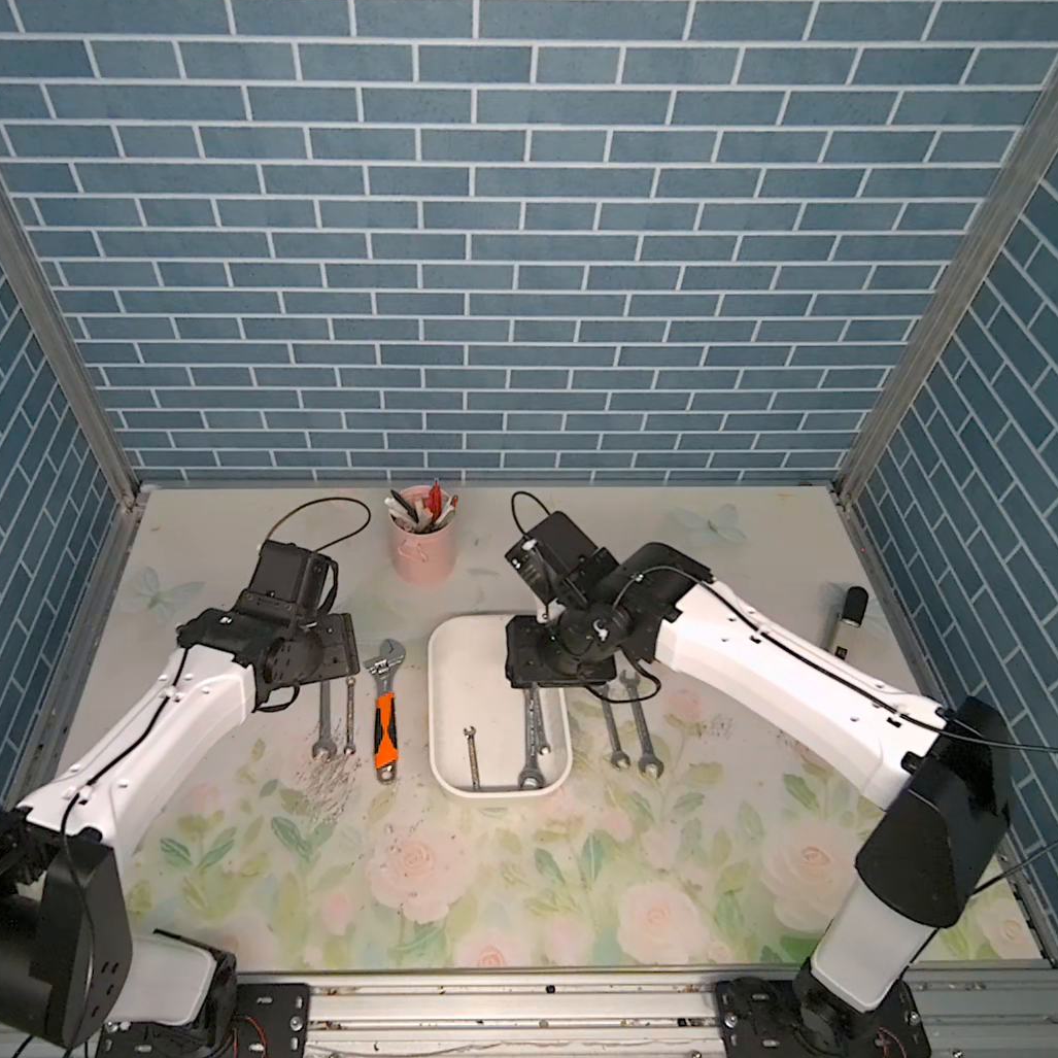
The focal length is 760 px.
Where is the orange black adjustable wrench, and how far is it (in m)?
(391, 654), 1.019 m
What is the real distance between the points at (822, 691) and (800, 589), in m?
0.667
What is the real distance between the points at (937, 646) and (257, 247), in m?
1.062
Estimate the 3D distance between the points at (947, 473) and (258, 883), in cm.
102.4
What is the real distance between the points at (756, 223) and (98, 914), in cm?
97.5
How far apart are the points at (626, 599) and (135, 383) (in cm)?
86.1
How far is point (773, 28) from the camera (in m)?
0.775
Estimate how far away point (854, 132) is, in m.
0.855
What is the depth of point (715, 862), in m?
0.860
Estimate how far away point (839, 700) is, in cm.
49.3
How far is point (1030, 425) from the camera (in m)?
0.883
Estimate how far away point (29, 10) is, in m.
0.762
